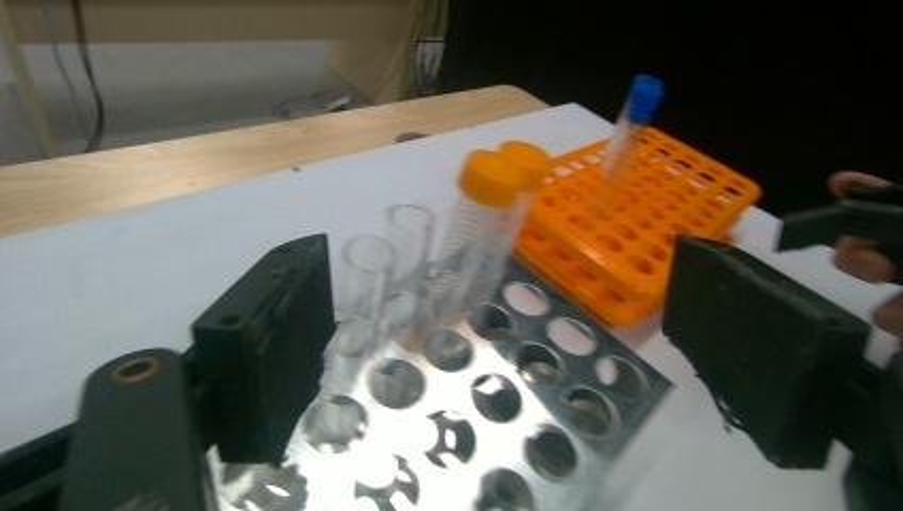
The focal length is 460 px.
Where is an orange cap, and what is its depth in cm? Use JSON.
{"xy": [490, 182], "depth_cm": 15.1}
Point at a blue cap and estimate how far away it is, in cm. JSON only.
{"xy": [648, 90], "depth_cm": 26.7}
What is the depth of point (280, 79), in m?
2.013
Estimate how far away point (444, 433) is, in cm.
13.9
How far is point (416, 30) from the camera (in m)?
1.725
